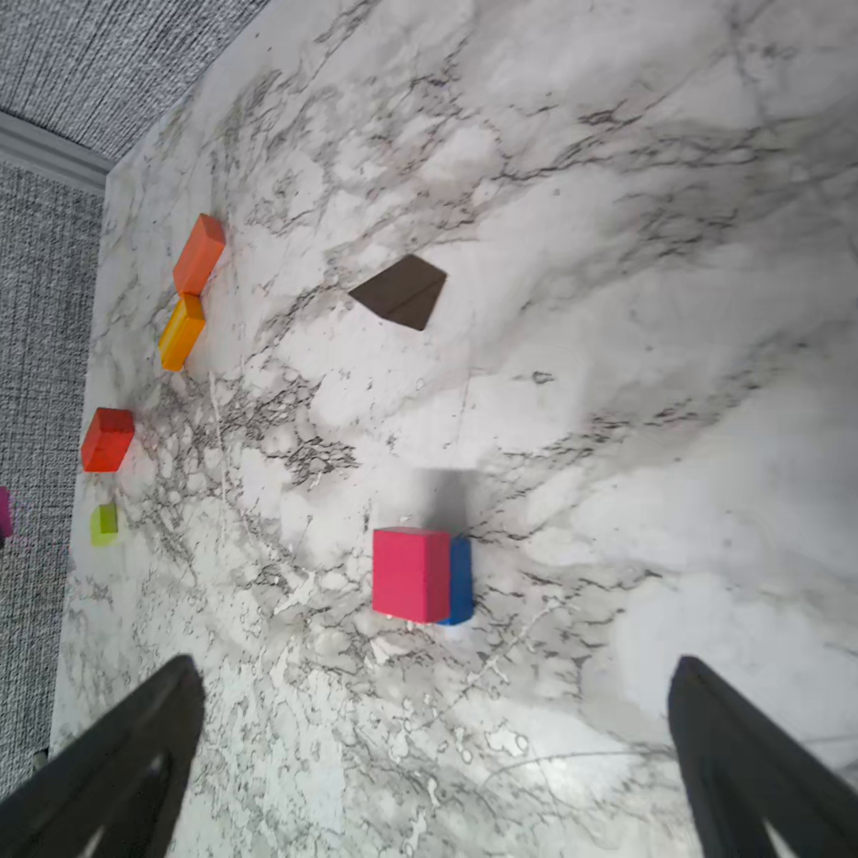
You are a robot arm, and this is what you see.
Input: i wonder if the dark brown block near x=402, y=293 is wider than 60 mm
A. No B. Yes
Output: A
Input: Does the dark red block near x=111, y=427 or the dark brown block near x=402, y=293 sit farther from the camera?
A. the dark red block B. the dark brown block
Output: A
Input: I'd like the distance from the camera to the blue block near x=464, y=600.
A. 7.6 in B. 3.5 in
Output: A
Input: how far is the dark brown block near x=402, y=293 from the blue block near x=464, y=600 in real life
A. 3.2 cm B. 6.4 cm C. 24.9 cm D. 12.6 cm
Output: D
